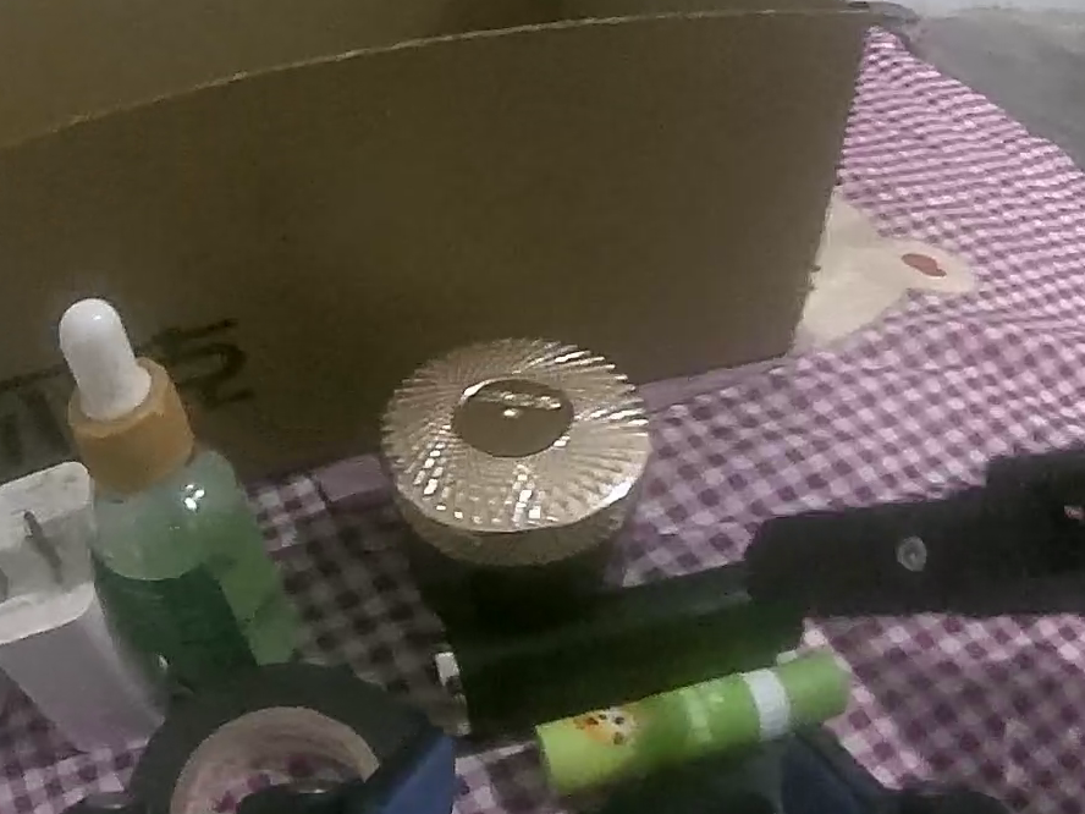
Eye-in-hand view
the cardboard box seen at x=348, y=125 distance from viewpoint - 16.2cm
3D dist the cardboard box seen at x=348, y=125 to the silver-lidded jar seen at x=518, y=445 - 7.4cm
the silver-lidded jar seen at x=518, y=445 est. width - 5.4cm
